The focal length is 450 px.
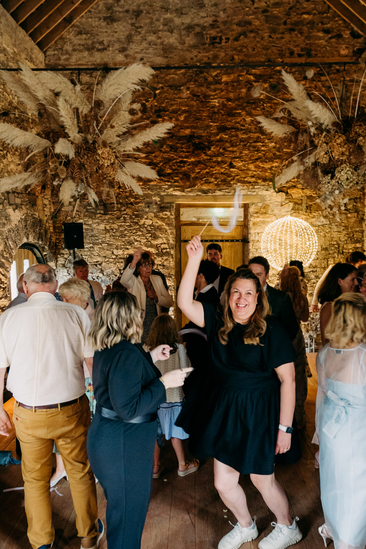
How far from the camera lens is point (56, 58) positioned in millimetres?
7792

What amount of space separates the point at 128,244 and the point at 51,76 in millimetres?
4470

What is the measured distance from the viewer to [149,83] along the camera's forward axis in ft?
25.3

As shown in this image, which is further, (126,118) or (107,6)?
(107,6)

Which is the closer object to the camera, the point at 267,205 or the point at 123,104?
the point at 123,104

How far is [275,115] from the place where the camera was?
4.11 metres

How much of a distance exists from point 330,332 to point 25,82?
318 cm

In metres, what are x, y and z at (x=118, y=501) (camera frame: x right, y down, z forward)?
(-0.29, 1.02, 2.03)

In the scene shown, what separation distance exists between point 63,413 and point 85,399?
9.1 inches

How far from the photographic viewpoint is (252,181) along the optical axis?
7.91 metres

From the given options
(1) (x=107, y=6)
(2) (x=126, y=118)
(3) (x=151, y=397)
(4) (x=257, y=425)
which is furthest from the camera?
(1) (x=107, y=6)

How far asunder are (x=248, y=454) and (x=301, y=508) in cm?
99

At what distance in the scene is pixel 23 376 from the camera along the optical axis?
8.06 feet

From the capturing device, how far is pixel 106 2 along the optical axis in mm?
7635

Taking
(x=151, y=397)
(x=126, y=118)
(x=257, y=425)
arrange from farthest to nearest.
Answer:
(x=126, y=118) > (x=257, y=425) > (x=151, y=397)

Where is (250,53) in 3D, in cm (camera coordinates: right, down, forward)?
(114, -374, 768)

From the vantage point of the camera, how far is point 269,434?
2.42 m

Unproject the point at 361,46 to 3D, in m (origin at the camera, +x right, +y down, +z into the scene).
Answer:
(2.98, -3.79, 7.48)

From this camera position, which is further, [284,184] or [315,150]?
[284,184]

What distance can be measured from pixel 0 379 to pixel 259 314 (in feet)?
4.88

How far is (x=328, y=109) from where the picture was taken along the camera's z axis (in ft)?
13.8

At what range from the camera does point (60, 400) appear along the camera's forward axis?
2.49 metres

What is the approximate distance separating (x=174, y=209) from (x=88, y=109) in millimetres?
4068
